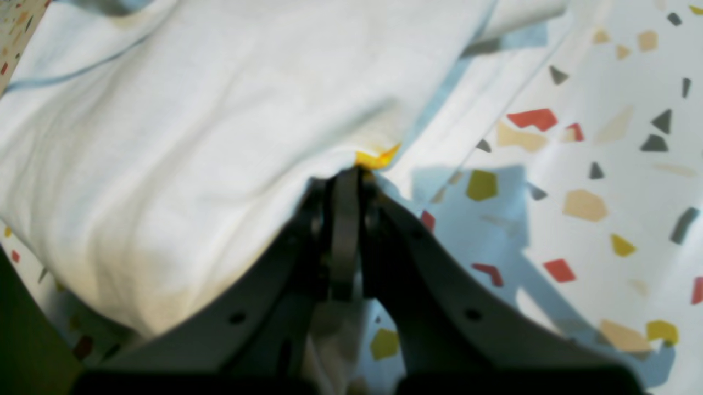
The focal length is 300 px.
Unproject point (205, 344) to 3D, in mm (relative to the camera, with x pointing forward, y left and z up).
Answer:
(51, 25, -25)

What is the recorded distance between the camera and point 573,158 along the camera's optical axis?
12.4cm

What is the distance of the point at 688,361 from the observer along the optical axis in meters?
0.102

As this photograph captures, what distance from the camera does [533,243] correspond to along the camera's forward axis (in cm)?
12.1

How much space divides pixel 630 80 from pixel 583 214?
0.061m

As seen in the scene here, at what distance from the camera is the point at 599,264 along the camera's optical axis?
0.375 ft

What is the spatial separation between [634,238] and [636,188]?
0.77 inches

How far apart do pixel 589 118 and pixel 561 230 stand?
50 mm

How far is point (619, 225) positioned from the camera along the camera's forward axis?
11.5cm

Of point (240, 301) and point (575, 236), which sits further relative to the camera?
point (575, 236)

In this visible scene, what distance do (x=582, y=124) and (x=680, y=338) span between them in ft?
0.283

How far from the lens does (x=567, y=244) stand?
0.118 metres

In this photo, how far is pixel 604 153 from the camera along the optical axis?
0.399 feet

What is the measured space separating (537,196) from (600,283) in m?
0.039

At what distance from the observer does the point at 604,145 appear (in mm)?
122

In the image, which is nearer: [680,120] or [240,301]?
[240,301]

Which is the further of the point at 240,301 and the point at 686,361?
the point at 686,361

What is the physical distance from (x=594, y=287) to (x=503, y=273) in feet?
0.105

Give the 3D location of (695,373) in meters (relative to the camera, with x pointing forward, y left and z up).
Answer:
(0.101, -0.118, -0.061)

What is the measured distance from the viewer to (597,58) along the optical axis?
0.425 ft

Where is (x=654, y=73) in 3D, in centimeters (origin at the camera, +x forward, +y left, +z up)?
(12.2, -12.4, 5.2)
